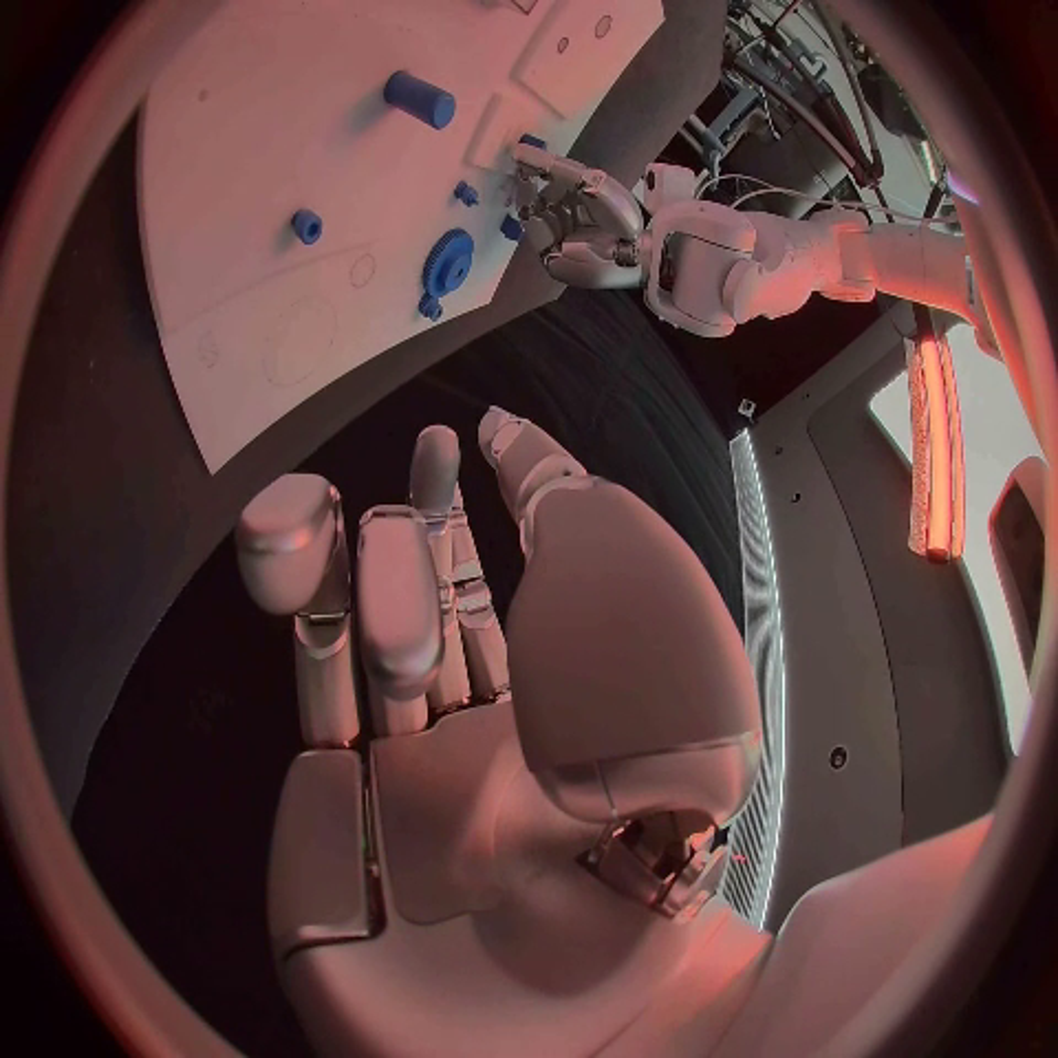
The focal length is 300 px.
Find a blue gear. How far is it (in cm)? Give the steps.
Position in the image: (450, 263)
Endpoints: (448, 232), (448, 292)
Size in the image = 292 - 232 = 60 px
Real size: about 4.6 cm
Distance from the camera = focal length * real size / size in the image = 300 * 4.6 / 60 = 23.0 cm
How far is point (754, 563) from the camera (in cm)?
146.3
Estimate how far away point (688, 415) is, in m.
1.901
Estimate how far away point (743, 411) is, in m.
2.248
